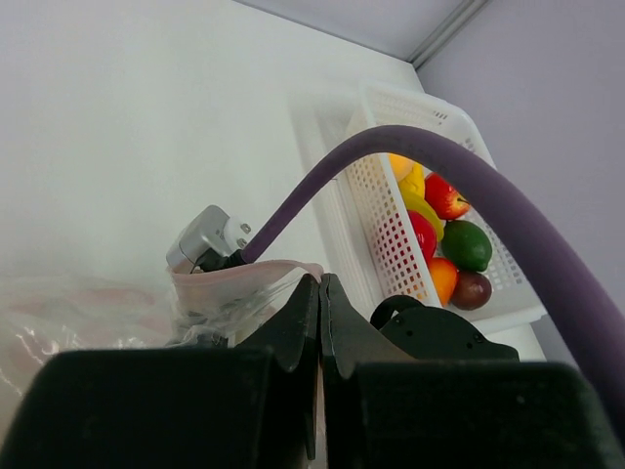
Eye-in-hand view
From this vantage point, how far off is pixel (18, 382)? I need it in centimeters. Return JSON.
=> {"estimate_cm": 26.7}
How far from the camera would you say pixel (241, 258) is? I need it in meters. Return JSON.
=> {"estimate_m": 0.176}
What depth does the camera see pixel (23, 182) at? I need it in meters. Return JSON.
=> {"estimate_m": 0.321}
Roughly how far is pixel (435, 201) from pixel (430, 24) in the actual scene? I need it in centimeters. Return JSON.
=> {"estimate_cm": 44.3}
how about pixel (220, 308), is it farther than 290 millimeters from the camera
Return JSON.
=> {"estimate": false}
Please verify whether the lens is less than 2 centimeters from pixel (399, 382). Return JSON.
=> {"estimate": false}
